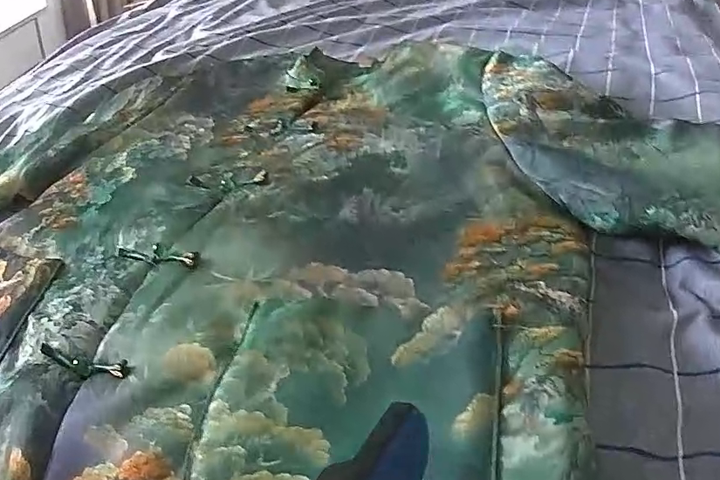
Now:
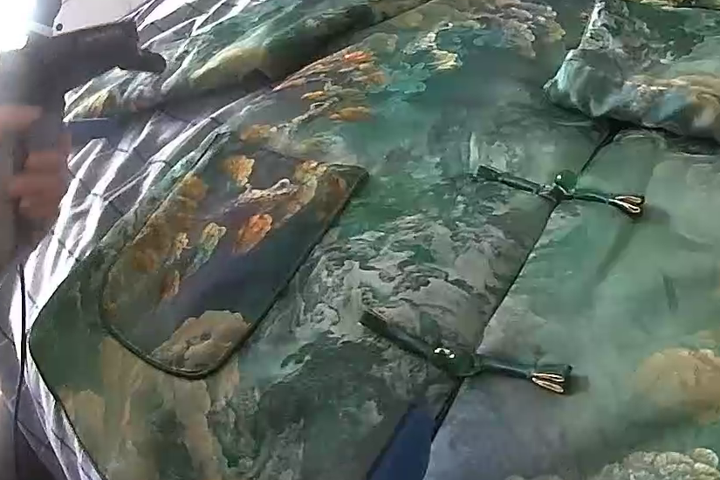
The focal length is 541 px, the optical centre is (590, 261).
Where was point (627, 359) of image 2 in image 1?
[156, 353]
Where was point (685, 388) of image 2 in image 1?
[180, 367]
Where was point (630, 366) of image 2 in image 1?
[157, 357]
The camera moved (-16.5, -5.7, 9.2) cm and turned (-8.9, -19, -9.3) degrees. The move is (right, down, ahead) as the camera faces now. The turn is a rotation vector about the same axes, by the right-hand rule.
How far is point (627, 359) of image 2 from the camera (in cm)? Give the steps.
In image 1: (156, 353)
Lens distortion: too large to triangulate
Depth ≈ 19.3 cm
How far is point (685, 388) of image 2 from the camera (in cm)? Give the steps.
In image 1: (180, 367)
Lens distortion: too large to triangulate
Depth ≈ 18.3 cm
